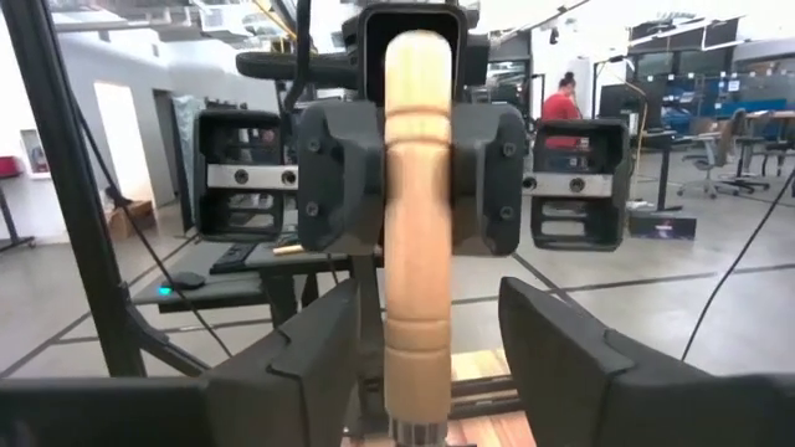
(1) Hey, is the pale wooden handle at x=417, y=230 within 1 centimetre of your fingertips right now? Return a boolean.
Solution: False
